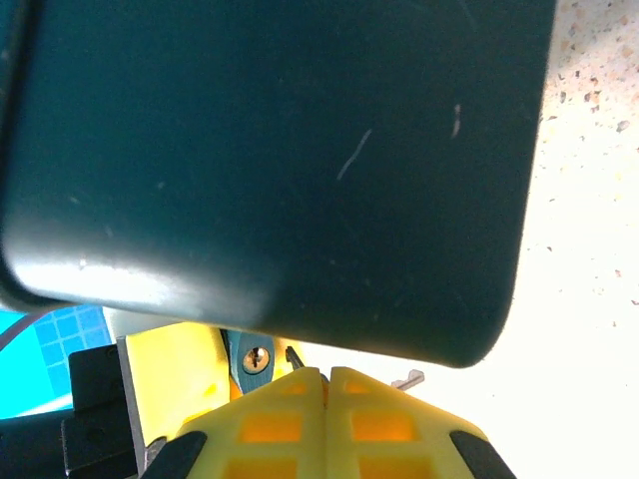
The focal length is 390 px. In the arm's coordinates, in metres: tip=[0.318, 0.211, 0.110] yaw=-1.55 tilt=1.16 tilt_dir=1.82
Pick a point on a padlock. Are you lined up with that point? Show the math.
Padlock: at (256, 361)
Going straight down, the gripper lands at: (612, 269)
Error right in the image ≈ -0.023 m
Error up in the image ≈ -0.013 m
Image right, in the arm's axes = (cos(yaw), sin(yaw)) = (cos(-1.55), sin(-1.55)) = (0.021, -1.000)
Image up, in the arm's axes = (-sin(yaw), cos(yaw)) = (1.000, 0.021)
Move = error right × image right + error up × image up = -0.023 × (0.021, -1.000) + (-0.013) × (1.000, 0.021) = (-0.013, 0.023) m
New position = tip + move = (0.318, 0.211) + (-0.013, 0.023) = (0.305, 0.234) m
Distance to move = √((-0.013)² + 0.023²) = 0.026 m
Lined up (within 0.02 m)? 0.026 ≥ 0.02, so no
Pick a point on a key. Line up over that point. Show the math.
Key: at (291, 356)
Going straight down, the gripper lands at: (612, 269)
Error right in the image ≈ -0.033 m
Error up in the image ≈ -0.029 m
Image right, in the arm's axes = (cos(yaw), sin(yaw)) = (cos(-1.55), sin(-1.55)) = (0.021, -1.000)
Image up, in the arm's axes = (-sin(yaw), cos(yaw)) = (1.000, 0.021)
Move = error right × image right + error up × image up = -0.033 × (0.021, -1.000) + (-0.029) × (1.000, 0.021) = (-0.030, 0.032) m
New position = tip + move = (0.318, 0.211) + (-0.030, 0.032) = (0.288, 0.243) m
Distance to move = √((-0.030)² + 0.032²) = 0.044 m
Lined up before the move (within 0.02 m)? 0.044 ≥ 0.02, so no
